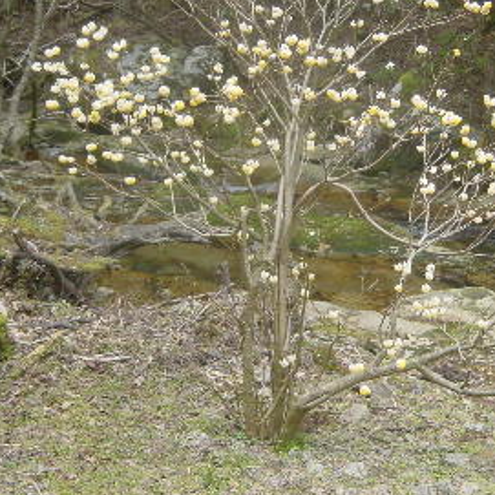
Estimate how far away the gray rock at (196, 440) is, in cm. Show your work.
Endpoints: (185, 435), (213, 443)
True span ≈ 14.6 cm
Span in the image = √((213 − 185)² + (443 − 435)²) = 29 px
Focal length ≈ 920 px
Distance = focal length × true span ÷ span in the image = 920 × 14.6 ÷ 29 = 463.2 cm
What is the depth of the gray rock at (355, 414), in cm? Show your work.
Endpoints: (341, 413), (370, 413)
True span ≈ 16.5 cm
Span in the image = 370 − 341 = 29 px
Distance = focal length × true span ÷ span in the image = 920 × 16.5 ÷ 29 = 523.4 cm
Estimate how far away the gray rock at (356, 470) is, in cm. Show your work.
Endpoints: (341, 470), (367, 470)
True span ≈ 12.5 cm
Span in the image = 367 − 341 = 26 px
Distance = focal length × true span ÷ span in the image = 920 × 12.5 ÷ 26 = 442.3 cm
